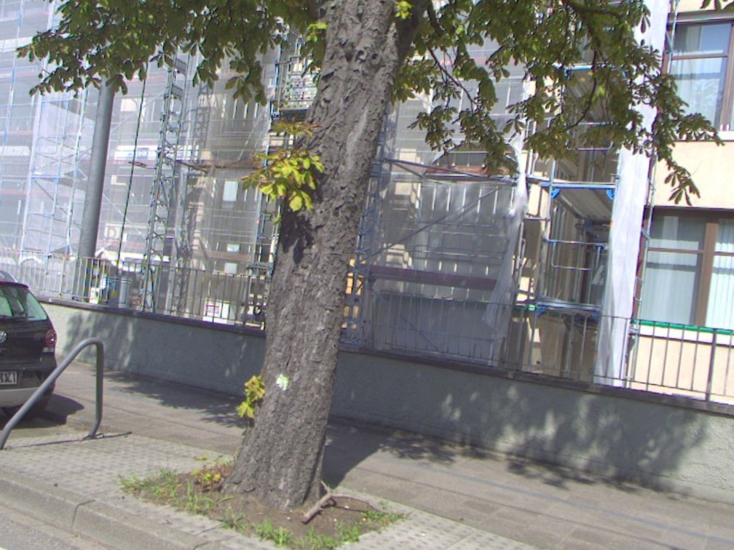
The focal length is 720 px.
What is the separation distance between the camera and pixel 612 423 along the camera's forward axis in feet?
25.3

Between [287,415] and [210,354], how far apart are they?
19.4 ft

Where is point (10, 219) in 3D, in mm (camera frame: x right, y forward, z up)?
(-12347, 24528, 1855)

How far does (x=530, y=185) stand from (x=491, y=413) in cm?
651

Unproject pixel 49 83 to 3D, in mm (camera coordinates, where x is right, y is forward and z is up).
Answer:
(-2993, 6766, 1742)

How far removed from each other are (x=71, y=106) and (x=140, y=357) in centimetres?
1079

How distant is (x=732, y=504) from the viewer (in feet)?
23.4

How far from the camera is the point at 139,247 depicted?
17425 millimetres

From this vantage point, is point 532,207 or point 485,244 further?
point 532,207

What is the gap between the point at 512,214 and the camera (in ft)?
42.9

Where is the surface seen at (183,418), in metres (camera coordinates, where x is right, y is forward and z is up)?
(-2.09, 8.06, -1.58)

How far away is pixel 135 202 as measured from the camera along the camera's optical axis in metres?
19.7

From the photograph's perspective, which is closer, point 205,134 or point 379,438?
point 379,438

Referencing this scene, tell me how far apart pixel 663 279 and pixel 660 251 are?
2.02ft

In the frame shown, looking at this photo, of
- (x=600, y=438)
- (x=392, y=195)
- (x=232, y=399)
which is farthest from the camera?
(x=392, y=195)

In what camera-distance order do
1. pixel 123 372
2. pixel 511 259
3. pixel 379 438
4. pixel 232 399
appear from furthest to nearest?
pixel 511 259
pixel 123 372
pixel 232 399
pixel 379 438

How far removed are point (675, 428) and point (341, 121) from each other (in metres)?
4.91

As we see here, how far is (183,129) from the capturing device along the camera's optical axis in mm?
17034

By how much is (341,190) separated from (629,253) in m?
10.2

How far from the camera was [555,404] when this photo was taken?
8037 millimetres

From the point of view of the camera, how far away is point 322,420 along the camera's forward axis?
4.78 metres

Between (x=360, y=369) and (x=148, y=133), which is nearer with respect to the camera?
(x=360, y=369)

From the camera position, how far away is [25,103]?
81.3 feet
